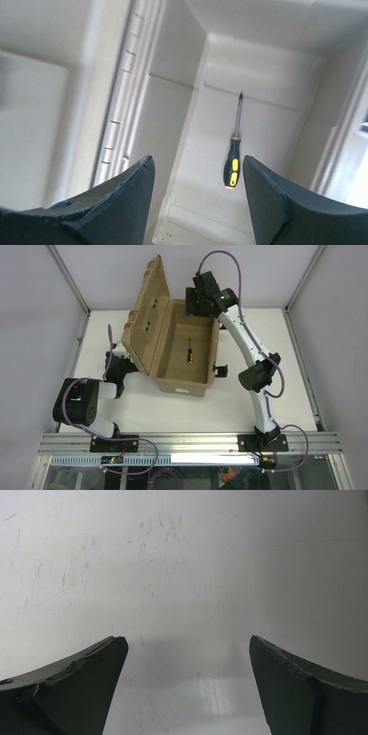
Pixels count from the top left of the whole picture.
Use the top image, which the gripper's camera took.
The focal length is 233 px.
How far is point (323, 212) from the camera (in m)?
0.05
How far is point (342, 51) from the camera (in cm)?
27.3
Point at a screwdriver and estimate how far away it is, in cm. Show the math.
Position in the image: (232, 156)
Edges: (229, 187), (241, 92)
Size in pixels = sqrt((241 - 229)^2 + (187 - 92)^2) = 96 px
True size: about 16.0 cm
Distance = focal length * true size / size in pixels = 233 * 16.0 / 96 = 38.8 cm
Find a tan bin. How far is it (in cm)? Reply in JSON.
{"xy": [274, 65], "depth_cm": 37.0}
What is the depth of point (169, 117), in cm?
33.7
